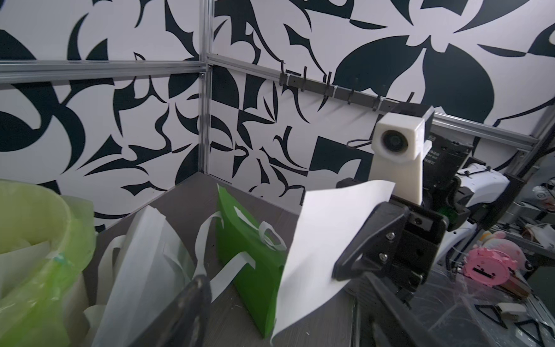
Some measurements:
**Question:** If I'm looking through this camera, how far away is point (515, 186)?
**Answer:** That's 41.4 centimetres.

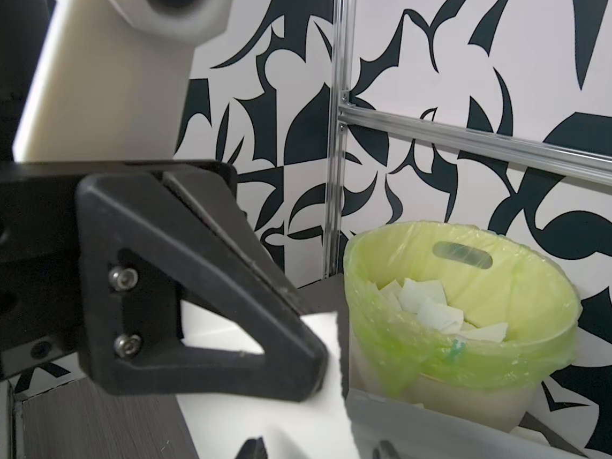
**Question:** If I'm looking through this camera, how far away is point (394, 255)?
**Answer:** That's 54.2 centimetres.

